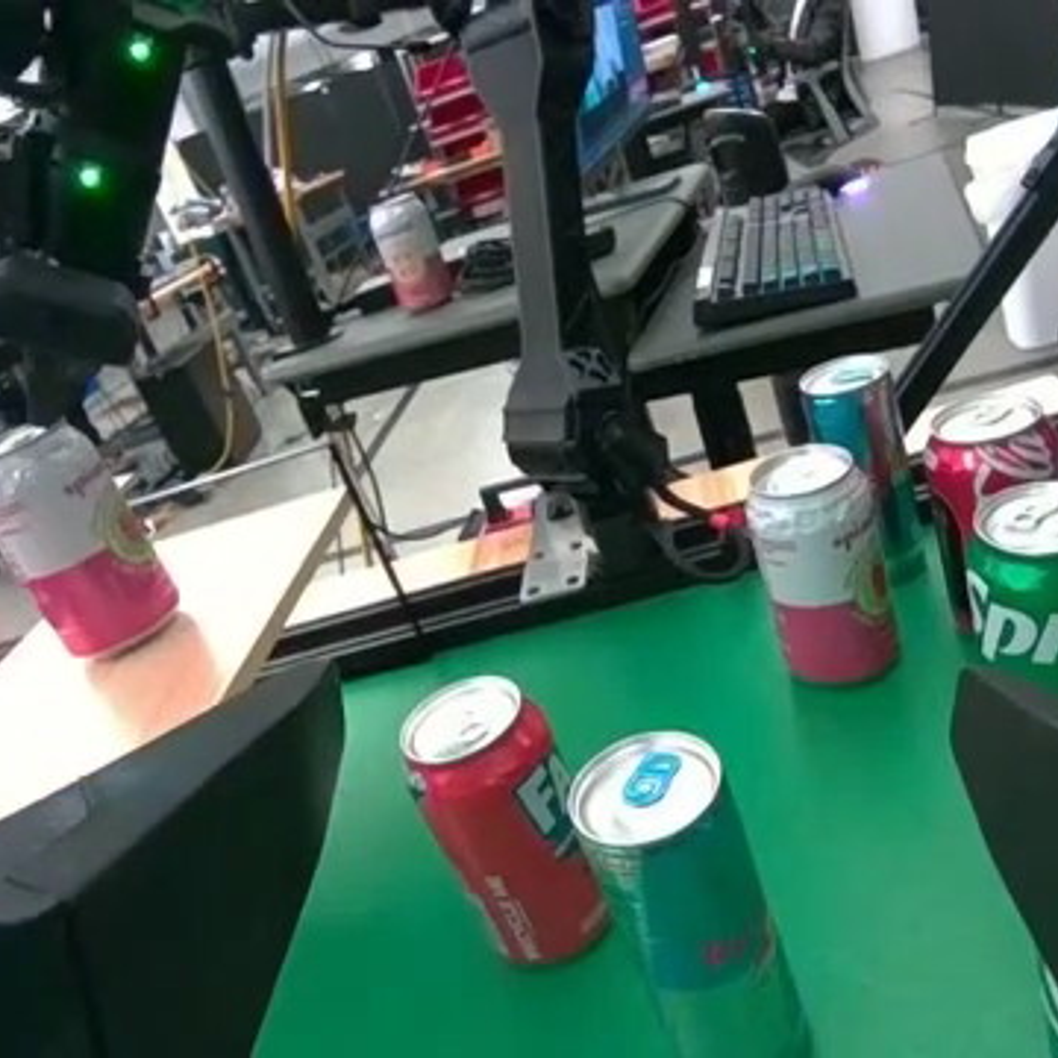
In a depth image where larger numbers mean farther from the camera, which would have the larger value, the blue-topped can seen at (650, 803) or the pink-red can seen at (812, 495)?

the pink-red can

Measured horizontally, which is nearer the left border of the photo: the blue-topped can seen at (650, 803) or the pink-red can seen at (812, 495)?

the blue-topped can

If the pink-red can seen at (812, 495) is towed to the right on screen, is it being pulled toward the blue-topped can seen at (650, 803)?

no

